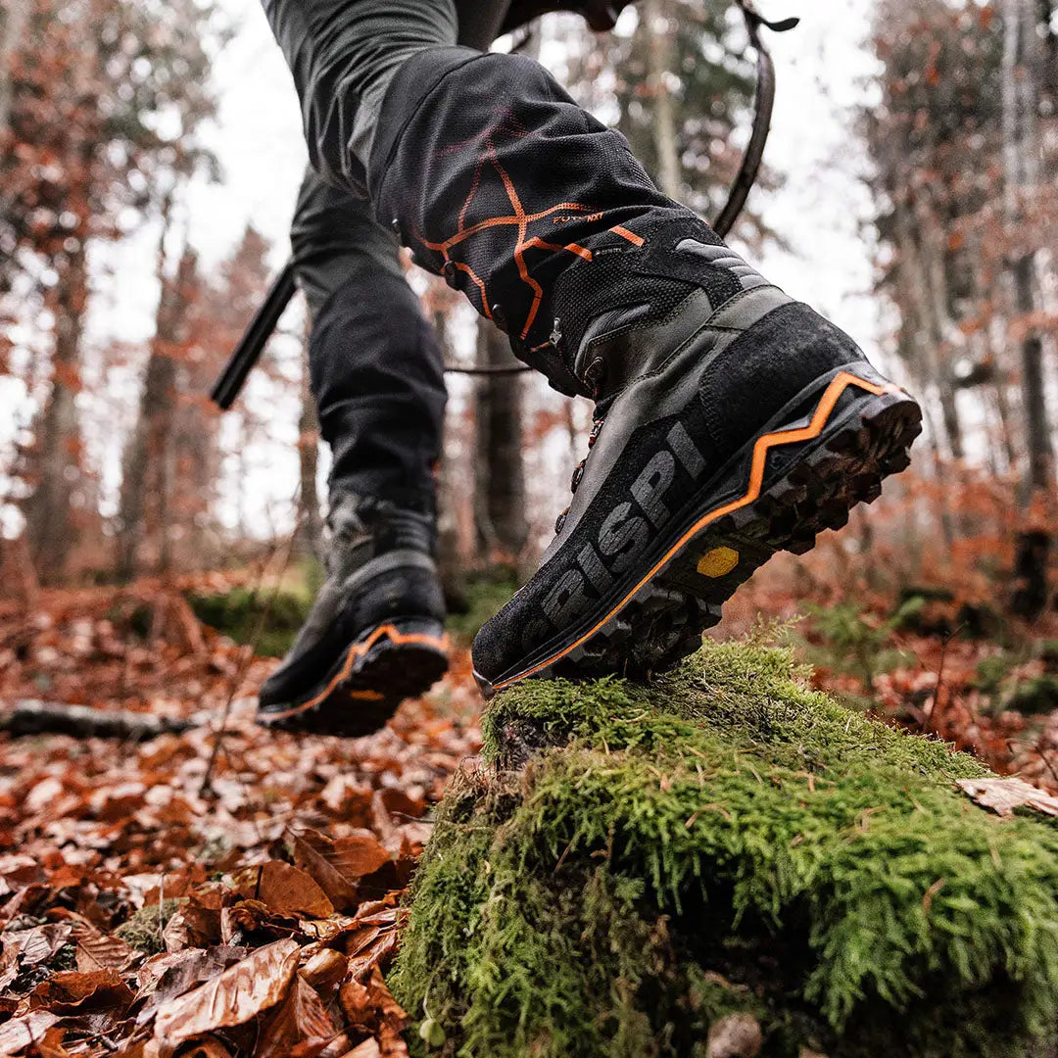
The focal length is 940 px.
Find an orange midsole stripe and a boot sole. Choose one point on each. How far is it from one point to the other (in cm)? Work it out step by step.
Orange midsole stripe: pixel (740, 503), depth ≈ 55.2 cm
Boot sole: pixel (745, 532), depth ≈ 56.0 cm
Difference in the image plane ≈ 1.8 cm
Depth difference = 56.0 − 55.2 = 0.8 cm
Straight-line distance = √(difference in the image plane² + depth difference²) = √(1.8² + 0.8²) = 2.0 cm
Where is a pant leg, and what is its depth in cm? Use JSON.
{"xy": [367, 351], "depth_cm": 92.3}
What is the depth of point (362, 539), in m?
0.897
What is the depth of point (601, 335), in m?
0.609
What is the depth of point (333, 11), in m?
0.710
